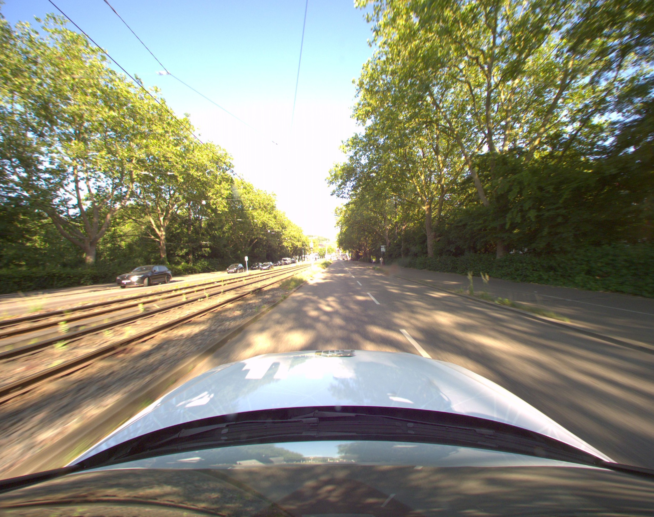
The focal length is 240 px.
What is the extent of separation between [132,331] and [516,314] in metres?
9.74

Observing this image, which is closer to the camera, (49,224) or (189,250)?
(49,224)

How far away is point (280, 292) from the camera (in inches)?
442

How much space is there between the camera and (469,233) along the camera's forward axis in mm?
20324

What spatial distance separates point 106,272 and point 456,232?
99.0 ft

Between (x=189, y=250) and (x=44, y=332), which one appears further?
(x=189, y=250)

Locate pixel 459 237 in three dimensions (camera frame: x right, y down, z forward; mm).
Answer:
(10877, -1597, 20800)

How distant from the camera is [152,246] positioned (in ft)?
101

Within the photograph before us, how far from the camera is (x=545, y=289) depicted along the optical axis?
985 centimetres

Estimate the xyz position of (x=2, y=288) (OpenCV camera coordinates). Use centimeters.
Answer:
(-2026, 189, 1504)

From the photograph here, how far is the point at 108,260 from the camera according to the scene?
89.6ft

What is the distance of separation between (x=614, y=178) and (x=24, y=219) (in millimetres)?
34667

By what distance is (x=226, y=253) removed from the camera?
49.3 meters

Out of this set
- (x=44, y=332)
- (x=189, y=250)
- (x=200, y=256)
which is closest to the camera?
(x=44, y=332)

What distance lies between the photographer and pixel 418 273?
2240 centimetres

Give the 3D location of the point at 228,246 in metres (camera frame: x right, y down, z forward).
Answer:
(-21.37, -2.23, 50.64)

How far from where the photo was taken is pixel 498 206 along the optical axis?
12977 mm

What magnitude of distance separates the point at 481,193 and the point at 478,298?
9127mm

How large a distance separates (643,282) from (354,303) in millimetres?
8946

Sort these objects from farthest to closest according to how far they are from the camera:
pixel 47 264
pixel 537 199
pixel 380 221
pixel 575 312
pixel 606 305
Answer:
pixel 380 221 > pixel 47 264 > pixel 537 199 > pixel 606 305 > pixel 575 312

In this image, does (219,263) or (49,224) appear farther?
(219,263)

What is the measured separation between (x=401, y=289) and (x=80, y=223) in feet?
104

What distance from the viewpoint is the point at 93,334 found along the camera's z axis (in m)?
5.26
